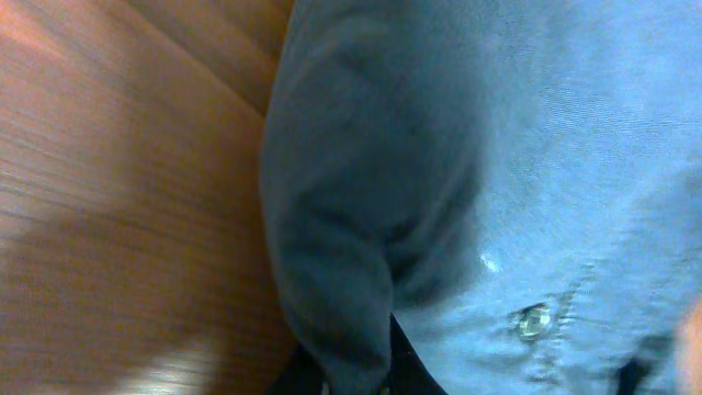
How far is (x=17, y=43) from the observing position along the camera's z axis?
0.249ft

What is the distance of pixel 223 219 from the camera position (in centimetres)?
10.1

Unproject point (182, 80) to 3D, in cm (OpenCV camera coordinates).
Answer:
(-4.5, -3.1, 9.3)

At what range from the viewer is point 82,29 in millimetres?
82

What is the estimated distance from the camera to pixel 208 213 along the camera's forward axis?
0.099m

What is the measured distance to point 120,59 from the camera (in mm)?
86

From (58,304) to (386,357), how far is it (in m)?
0.077

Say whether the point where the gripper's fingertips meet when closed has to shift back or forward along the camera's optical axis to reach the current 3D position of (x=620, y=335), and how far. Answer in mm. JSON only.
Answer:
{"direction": "forward", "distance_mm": 110}

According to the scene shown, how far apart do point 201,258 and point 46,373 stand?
0.135 ft

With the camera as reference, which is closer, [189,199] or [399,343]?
[399,343]

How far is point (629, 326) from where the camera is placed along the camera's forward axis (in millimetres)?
209

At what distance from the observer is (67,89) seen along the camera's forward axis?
0.081 metres

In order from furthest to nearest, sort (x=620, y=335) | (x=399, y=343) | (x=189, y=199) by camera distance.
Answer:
(x=620, y=335) → (x=189, y=199) → (x=399, y=343)

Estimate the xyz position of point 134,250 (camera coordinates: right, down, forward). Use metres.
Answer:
(-0.056, 0.013, 0.090)

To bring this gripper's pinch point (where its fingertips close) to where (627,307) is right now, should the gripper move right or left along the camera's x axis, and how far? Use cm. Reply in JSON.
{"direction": "right", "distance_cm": 16.3}

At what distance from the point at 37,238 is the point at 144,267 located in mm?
23

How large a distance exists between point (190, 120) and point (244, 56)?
24 mm

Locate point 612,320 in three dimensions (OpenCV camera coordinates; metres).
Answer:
(0.147, 0.070, 0.201)

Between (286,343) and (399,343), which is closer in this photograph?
(399,343)

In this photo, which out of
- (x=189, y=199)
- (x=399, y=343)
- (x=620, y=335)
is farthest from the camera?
(x=620, y=335)

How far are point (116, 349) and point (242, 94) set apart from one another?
2.94 inches

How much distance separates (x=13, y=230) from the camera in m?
0.077

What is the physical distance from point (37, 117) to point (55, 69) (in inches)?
0.46

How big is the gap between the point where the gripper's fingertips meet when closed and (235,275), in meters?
0.036

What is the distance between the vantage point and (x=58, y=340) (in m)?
0.083

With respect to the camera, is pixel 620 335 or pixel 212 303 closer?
pixel 212 303

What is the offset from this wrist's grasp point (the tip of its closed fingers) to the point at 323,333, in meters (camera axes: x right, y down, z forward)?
(-0.006, -0.005, -0.018)
